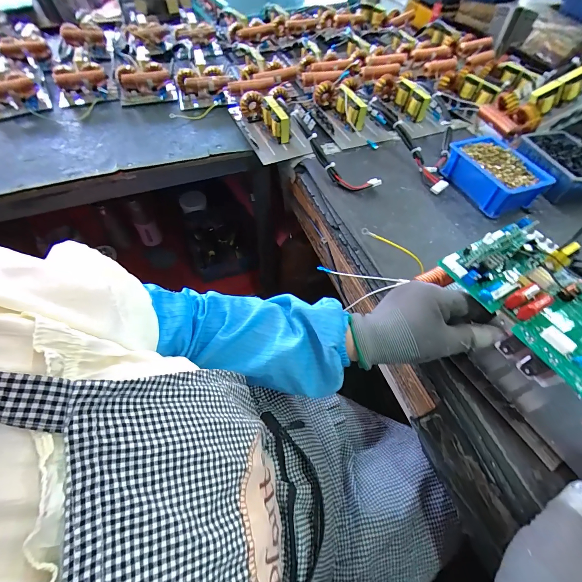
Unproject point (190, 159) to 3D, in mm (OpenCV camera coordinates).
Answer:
(-187, -244, 567)

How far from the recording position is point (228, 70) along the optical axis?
75.5 centimetres

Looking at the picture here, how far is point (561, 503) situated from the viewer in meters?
0.24

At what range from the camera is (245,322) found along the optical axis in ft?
1.05

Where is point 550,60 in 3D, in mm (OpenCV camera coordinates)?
(697, -620, 819)

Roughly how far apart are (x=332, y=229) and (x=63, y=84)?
0.72 meters

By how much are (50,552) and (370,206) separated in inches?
20.26

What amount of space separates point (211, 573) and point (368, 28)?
135.9 cm

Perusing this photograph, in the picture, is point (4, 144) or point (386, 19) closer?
point (4, 144)

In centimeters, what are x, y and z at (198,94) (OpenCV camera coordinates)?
(-20.7, -43.7, 67.9)

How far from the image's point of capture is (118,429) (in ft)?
0.54

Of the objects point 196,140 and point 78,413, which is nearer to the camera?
point 78,413

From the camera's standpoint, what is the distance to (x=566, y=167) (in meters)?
0.54

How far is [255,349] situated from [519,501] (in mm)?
284

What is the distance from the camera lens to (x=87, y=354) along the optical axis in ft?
0.58

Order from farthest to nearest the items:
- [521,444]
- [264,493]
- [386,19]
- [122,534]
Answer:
[386,19]
[521,444]
[264,493]
[122,534]

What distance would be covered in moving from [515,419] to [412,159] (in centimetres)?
46.0

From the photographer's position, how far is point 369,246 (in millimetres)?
455

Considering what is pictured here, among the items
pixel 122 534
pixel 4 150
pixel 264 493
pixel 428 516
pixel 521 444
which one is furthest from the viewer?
pixel 4 150

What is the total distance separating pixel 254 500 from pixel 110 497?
9.4cm

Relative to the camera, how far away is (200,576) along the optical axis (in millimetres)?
158

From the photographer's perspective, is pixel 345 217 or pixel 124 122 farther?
pixel 124 122

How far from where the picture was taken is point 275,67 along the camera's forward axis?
664mm
